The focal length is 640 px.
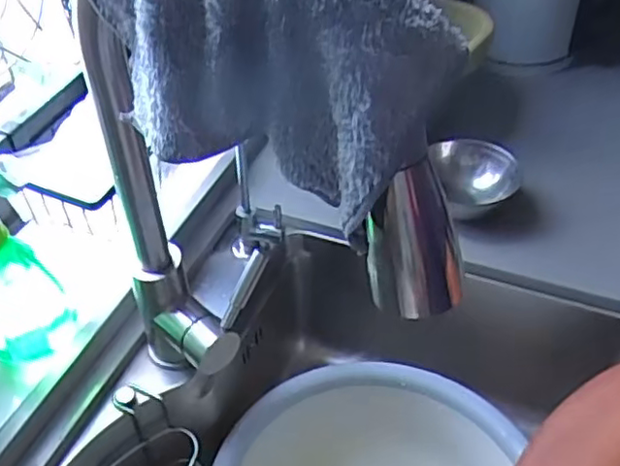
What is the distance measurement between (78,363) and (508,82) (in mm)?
655

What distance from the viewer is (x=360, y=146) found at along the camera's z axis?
0.994 ft

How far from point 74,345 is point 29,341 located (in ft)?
0.130

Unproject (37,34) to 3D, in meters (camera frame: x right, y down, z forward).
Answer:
(-0.238, -0.173, 0.541)

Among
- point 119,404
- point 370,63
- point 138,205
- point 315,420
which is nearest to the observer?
point 370,63

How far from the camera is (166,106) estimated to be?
333 mm

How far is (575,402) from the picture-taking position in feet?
1.372

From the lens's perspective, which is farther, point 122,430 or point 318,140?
point 122,430

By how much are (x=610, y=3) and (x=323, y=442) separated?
0.685m

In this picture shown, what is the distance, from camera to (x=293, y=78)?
12.41 inches

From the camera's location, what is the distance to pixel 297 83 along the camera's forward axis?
1.035 ft

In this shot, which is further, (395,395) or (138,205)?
(395,395)

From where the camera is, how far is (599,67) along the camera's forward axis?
0.964 m

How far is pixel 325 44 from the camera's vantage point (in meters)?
0.293

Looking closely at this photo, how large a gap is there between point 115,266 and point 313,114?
343 millimetres

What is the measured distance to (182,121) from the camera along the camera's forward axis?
0.336 metres

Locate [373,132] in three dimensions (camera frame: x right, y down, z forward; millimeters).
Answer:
(27, -45, 298)

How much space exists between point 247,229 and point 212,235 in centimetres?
5.3

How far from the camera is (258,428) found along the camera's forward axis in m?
0.669

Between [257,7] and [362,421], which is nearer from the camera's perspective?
[257,7]

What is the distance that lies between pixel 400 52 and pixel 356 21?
0.023 m

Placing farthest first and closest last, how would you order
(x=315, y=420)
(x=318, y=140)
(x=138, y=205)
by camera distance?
(x=315, y=420) > (x=138, y=205) > (x=318, y=140)

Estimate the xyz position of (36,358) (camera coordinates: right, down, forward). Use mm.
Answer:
(-244, 112, 543)
